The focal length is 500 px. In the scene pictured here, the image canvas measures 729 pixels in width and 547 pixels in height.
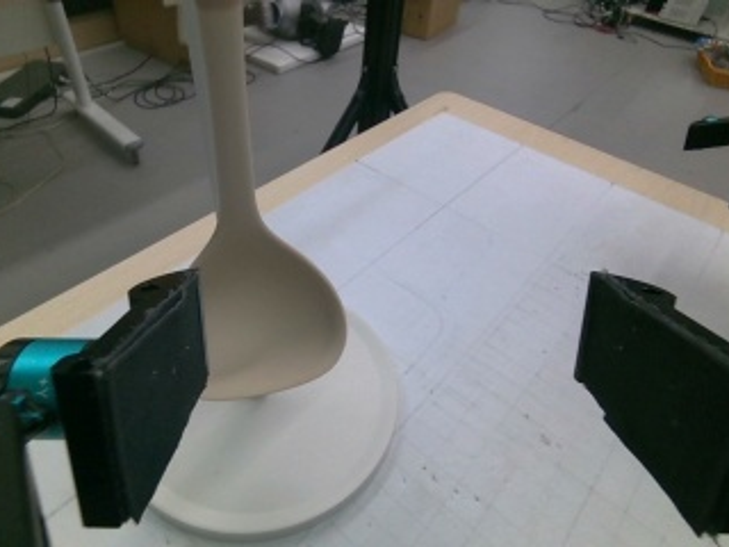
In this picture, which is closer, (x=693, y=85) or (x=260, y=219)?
(x=260, y=219)

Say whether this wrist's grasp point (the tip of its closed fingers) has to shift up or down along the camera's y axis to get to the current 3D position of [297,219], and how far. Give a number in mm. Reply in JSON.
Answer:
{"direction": "up", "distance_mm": 65}

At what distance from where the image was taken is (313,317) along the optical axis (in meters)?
0.247

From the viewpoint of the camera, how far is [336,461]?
13.15 inches

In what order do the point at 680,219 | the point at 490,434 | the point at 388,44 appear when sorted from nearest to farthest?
the point at 490,434 → the point at 680,219 → the point at 388,44

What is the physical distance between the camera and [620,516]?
0.335 metres

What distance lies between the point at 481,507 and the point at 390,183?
0.370 m

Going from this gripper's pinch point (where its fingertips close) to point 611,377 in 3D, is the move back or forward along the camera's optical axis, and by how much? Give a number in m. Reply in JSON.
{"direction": "back", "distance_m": 0.019}

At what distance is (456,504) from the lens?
33.1 centimetres

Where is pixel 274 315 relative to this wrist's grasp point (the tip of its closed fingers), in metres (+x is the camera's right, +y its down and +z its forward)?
(-0.050, 0.014, 0.132)

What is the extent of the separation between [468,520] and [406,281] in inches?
8.56

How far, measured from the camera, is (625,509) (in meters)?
0.339

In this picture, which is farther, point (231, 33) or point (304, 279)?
point (304, 279)

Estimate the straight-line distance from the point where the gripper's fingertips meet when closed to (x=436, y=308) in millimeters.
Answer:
346

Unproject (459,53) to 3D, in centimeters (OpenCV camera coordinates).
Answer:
(48.7, -114.0, 257.7)

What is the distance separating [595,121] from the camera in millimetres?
2148

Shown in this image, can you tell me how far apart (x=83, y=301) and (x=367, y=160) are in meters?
0.360

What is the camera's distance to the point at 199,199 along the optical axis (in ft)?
5.102

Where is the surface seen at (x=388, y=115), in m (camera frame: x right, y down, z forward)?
(0.074, -0.504, 1.579)

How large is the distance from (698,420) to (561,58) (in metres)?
2.981

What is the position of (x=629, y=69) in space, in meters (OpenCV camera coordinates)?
(1.361, -1.049, 2.582)

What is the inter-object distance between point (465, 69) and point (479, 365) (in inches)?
91.92

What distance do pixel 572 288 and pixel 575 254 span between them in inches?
2.12

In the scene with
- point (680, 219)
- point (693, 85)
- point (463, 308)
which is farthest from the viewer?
point (693, 85)

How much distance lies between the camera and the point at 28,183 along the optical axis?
5.058ft

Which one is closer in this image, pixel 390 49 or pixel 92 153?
pixel 390 49

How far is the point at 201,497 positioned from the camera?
30.8 centimetres
